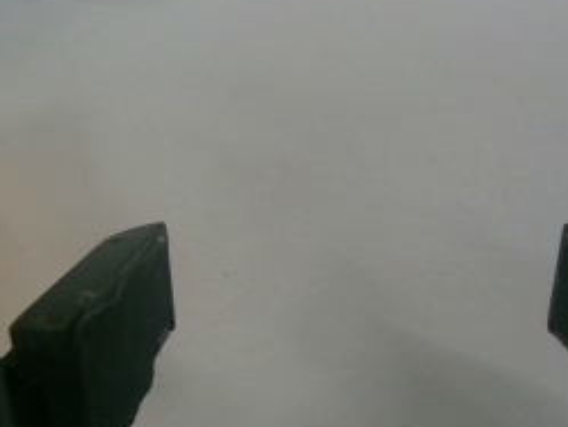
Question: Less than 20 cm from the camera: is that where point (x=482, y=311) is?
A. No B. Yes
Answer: B

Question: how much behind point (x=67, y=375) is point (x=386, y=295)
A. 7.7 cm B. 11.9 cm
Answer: A

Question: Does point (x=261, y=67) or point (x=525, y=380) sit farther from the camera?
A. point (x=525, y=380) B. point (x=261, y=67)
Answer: B

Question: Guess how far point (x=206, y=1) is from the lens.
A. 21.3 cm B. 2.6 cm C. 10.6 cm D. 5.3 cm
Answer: A

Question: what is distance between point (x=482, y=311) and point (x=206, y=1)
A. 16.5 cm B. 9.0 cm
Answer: A

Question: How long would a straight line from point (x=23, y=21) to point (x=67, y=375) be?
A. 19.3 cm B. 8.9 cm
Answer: A

